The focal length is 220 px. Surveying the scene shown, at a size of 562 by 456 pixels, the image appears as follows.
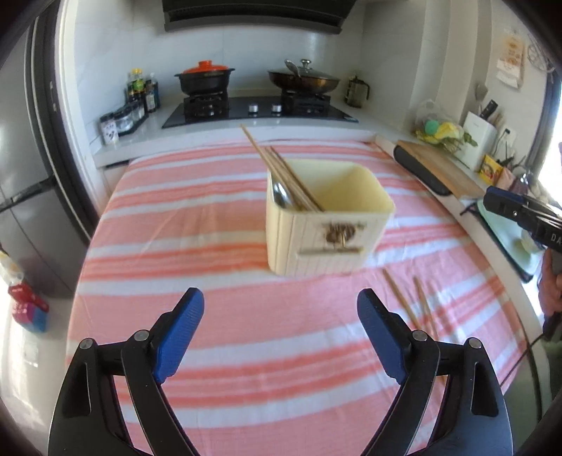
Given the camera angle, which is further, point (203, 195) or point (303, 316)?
point (203, 195)

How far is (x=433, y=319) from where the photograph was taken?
0.864ft

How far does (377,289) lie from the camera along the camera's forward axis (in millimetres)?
304

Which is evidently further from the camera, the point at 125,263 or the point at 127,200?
the point at 127,200

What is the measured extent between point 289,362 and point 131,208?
42.3cm

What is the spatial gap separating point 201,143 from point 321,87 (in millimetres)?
530

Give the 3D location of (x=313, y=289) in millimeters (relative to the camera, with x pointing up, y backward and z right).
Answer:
(-82, -300, 50)

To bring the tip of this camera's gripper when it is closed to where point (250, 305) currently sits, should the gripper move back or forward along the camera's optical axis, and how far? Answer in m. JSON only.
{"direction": "forward", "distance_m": 0.146}

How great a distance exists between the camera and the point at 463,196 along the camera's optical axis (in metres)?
0.414

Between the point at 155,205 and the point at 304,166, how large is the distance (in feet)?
1.015

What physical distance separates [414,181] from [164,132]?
800mm

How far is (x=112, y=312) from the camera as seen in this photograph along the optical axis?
0.769 feet

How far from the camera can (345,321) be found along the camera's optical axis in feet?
0.879

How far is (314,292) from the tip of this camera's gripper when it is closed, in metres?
0.181

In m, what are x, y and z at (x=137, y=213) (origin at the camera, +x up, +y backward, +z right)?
(0.039, -0.379, -0.291)

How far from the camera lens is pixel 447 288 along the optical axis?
0.995 feet

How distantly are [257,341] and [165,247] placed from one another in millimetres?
215

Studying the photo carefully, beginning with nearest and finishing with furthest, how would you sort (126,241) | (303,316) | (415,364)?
(415,364)
(303,316)
(126,241)

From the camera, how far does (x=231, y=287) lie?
0.957 ft

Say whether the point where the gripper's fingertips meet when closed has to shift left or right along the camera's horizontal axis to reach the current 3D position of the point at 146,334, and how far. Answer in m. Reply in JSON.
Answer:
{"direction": "left", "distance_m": 0.053}

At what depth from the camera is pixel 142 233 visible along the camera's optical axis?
344 millimetres

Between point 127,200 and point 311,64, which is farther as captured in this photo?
point 311,64

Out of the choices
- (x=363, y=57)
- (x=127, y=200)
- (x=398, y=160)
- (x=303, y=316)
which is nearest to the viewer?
(x=303, y=316)

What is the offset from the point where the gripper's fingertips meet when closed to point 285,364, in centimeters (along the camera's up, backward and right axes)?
(-12.3, -9.3, 0.9)

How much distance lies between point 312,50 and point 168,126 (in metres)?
0.884

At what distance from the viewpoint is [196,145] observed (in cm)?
58.4

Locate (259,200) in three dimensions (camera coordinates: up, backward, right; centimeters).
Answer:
(6.5, -42.9, -3.9)
